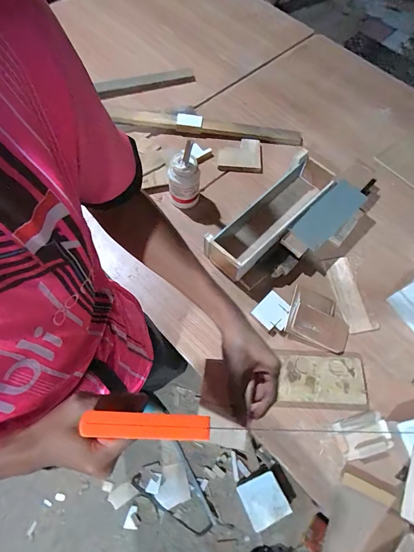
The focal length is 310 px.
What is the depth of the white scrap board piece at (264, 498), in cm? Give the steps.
Edges: (250, 477), (273, 524)
Real size ≈ 19.5 cm
Apparent size = √((273 - 250)² + (524 - 477)²) = 52 px
Depth = focal length × real size / apparent size = 310 × 19.5 / 52 = 116.2 cm
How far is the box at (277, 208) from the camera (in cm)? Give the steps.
Edges: (225, 275), (329, 175)
Real size ≈ 36.8 cm
Apparent size = √((329 - 225)² + (275 - 175)²) = 144 px
Depth = focal length × real size / apparent size = 310 × 36.8 / 144 = 79.2 cm
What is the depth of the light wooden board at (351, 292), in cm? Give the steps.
Edges: (334, 262), (367, 332)
Real size ≈ 18.7 cm
Apparent size = √((367 - 334)² + (332 - 262)²) = 77 px
Depth = focal length × real size / apparent size = 310 × 18.7 / 77 = 75.3 cm
